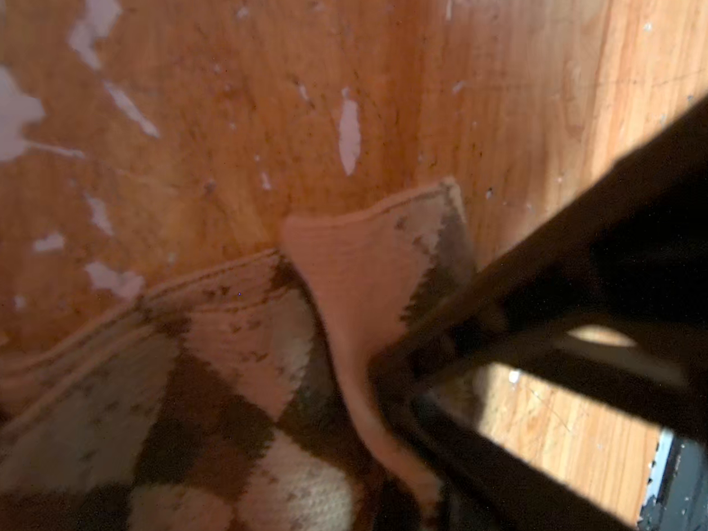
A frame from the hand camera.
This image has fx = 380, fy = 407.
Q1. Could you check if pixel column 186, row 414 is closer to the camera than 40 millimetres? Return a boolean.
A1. False

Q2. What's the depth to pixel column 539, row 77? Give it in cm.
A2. Close to 8.8 centimetres.

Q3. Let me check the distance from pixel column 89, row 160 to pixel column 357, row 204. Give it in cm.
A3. Just about 4.9 centimetres.

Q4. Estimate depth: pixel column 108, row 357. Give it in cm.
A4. Roughly 8.4 centimetres from the viewpoint.

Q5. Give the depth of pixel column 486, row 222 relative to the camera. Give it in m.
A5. I'd say 0.098 metres.

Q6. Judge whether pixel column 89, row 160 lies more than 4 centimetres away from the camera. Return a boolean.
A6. True

